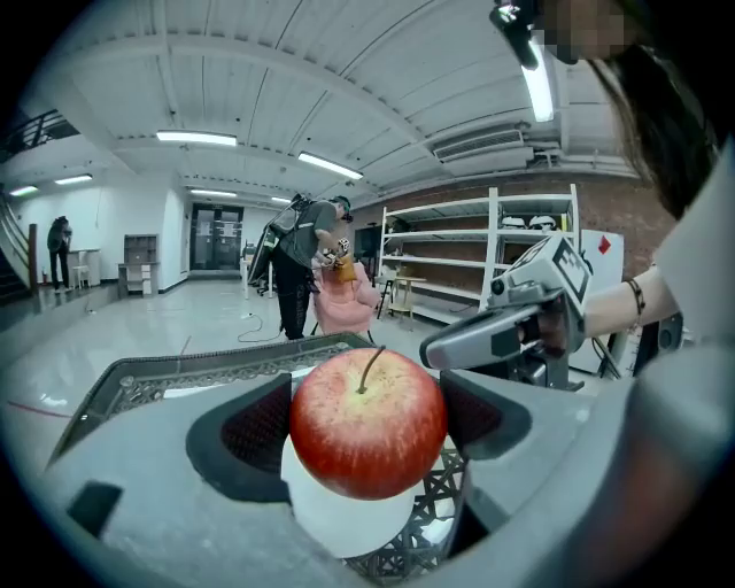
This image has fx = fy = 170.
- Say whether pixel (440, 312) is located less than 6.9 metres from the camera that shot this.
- yes
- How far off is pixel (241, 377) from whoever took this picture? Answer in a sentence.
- Pixel (241, 377) sits 0.27 metres from the camera.
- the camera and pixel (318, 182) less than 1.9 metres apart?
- no
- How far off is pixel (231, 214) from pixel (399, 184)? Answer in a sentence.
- distance from pixel (399, 184) to pixel (231, 214) is roughly 5.38 metres
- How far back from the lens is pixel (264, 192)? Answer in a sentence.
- The camera is separated from pixel (264, 192) by 4.33 metres.
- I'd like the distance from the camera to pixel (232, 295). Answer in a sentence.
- Pixel (232, 295) appears at a camera distance of 3.20 metres.
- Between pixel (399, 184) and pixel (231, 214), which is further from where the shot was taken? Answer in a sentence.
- Of pixel (231, 214) and pixel (399, 184), the camera is farther from pixel (231, 214).
